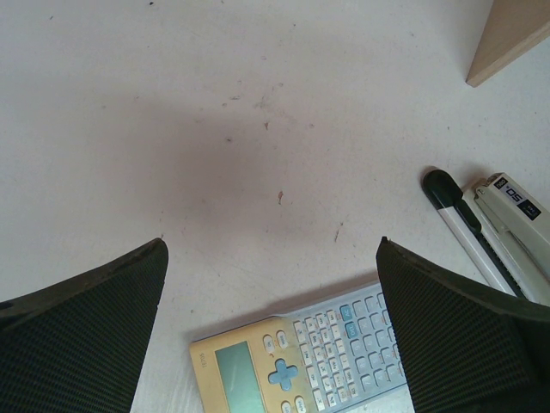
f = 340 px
The distance from the camera to the surface at (36, 33) comes out to 26.9 centimetres.
Of the surface at (210, 101) and the surface at (323, 343), the one in front from the camera's view is the surface at (323, 343).
As for the surface at (412, 304) and the surface at (12, 124), the farther away is the surface at (12, 124).
